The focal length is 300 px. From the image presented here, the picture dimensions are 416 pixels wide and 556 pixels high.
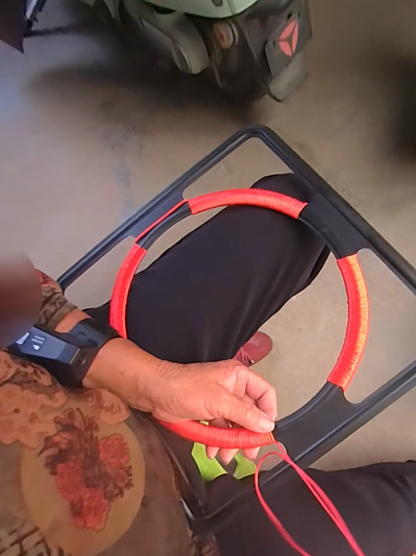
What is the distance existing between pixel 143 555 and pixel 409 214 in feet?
3.106

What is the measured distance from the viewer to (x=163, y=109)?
1.101 metres

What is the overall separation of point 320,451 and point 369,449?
48.7 centimetres

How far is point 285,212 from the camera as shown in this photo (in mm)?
333

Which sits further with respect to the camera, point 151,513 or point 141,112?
point 141,112

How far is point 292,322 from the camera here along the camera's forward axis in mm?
747

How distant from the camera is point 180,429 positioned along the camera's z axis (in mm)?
300

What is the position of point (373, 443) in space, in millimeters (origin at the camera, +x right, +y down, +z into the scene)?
(370, 371, 601)

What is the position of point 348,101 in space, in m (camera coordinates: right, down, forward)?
(0.457, -0.551, 1.003)

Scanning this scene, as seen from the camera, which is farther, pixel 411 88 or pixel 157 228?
pixel 411 88

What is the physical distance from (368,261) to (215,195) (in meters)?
0.611

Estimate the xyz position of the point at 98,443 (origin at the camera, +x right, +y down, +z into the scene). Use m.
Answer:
(-0.087, 0.135, 0.240)

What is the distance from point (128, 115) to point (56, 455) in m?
1.155

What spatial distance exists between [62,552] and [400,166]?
1090mm

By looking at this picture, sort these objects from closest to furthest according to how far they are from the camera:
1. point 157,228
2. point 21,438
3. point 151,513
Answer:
point 21,438
point 151,513
point 157,228

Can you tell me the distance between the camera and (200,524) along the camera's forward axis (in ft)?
0.882

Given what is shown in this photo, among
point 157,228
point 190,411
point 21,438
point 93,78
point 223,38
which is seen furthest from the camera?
point 93,78

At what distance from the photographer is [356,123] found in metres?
0.982

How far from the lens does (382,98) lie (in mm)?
998

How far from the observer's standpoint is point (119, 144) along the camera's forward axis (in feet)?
3.688

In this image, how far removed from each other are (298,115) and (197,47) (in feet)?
1.106

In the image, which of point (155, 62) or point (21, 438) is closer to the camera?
point (21, 438)

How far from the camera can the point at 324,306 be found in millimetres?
727
